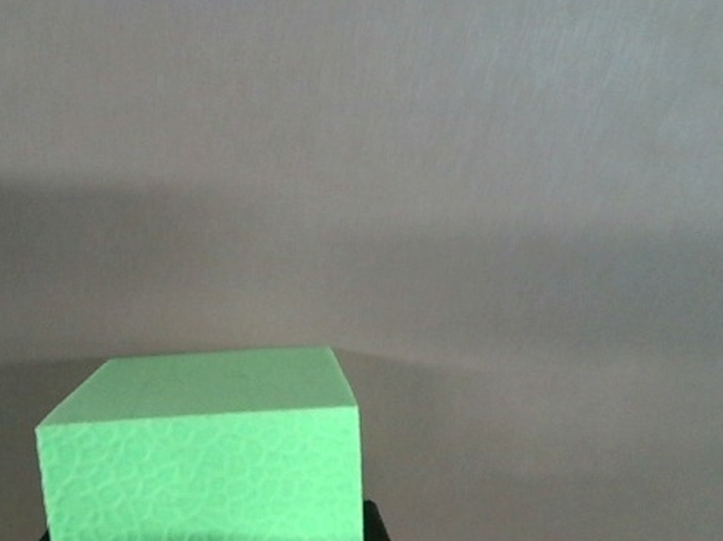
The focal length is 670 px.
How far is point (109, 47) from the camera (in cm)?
16.6
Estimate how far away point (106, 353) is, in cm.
18.3
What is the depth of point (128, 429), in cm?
12.0
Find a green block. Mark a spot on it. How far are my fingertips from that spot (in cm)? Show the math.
Where the fingertips would meet: pixel (221, 526), depth ≈ 16.4 cm
Green block: pixel (201, 474), depth ≈ 12.1 cm
Forward = object depth - fingertip depth = 12.1 - 16.4 = -4.3 cm
Right of the fingertips ≈ -0.1 cm
Down from the fingertips ≈ -2.5 cm
Distance = √(forward² + right² + down²) = √((-4.3)² + (-0.1)² + (-2.5)²) = 5.0 cm
